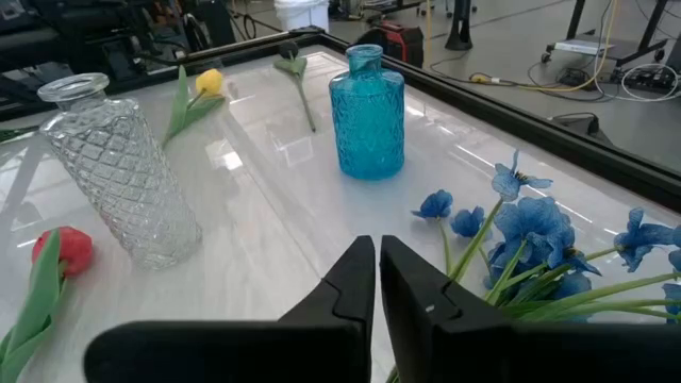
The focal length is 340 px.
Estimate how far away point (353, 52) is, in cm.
27.6
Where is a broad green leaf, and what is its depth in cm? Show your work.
Position in the image: (44, 288)
Opposite edges: (26, 342), (59, 240)
Apparent span = sqrt((59 - 26)**2 + (342 - 240)**2) = 107 px
Actual span ~ 6.5 cm
Depth = focal length * actual span / apparent span = 340 * 6.5 / 107 = 20.7 cm
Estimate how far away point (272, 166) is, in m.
0.355
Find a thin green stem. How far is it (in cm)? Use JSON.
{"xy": [445, 240], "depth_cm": 25.1}
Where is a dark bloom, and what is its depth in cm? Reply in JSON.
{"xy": [436, 206], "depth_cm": 27.0}
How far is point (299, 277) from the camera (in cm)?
24.1
